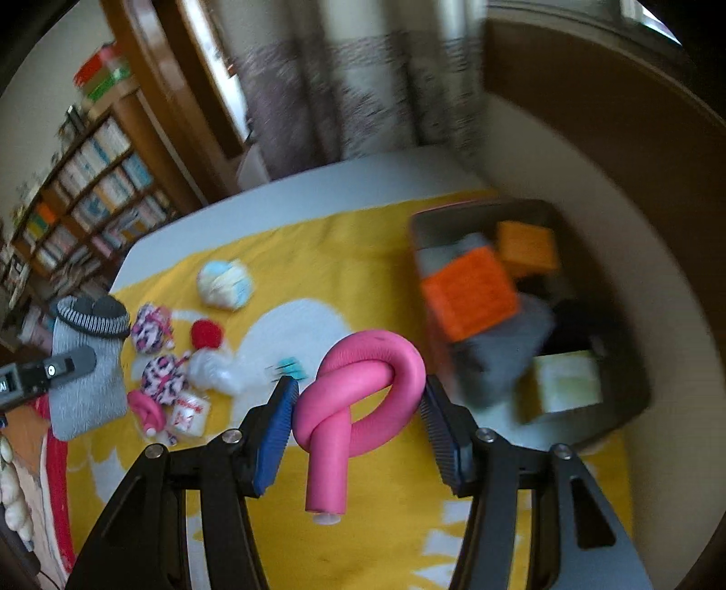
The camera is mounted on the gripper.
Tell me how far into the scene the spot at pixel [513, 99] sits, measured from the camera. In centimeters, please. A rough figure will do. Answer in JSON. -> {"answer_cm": 21}
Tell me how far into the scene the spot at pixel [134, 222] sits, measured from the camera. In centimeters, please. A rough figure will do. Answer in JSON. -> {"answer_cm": 118}
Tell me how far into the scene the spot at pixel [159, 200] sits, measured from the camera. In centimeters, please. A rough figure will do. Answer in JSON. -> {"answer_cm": 114}
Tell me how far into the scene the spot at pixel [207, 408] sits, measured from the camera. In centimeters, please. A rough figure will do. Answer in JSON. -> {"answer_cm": 24}
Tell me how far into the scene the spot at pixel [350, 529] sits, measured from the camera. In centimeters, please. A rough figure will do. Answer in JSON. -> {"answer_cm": 17}
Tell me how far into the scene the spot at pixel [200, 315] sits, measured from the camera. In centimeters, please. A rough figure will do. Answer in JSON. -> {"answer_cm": 33}
